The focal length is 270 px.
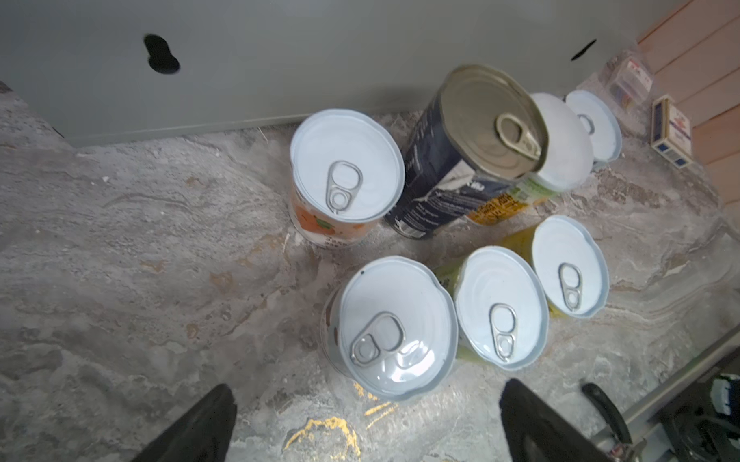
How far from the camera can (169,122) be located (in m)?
0.19

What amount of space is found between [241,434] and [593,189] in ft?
1.43

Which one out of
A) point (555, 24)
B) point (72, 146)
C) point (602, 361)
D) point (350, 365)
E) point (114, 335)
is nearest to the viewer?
point (350, 365)

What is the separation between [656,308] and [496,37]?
33.8cm

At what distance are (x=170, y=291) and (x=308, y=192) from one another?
11.2cm

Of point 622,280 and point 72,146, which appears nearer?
point 72,146

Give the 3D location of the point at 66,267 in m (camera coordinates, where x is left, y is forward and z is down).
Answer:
(0.186, 0.165, 0.021)

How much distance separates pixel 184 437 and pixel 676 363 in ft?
1.52

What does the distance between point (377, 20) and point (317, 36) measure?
39 mm

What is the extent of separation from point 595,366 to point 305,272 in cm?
29.4

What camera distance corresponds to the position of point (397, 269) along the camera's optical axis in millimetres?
165

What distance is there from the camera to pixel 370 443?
0.19 metres

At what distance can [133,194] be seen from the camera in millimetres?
188

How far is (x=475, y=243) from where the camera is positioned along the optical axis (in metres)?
0.27

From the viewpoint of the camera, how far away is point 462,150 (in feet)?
0.48

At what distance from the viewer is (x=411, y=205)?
0.665ft

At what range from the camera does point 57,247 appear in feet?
0.55

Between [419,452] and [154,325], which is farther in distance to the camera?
[419,452]

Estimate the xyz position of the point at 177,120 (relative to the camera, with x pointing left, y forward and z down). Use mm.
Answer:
(136, 194, -72)

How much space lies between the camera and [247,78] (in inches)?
7.27

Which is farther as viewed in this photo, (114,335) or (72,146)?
(72,146)

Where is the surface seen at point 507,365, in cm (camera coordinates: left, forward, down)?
(-8.7, 17.1, 8.0)

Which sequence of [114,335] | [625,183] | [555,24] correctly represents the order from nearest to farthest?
[114,335]
[555,24]
[625,183]
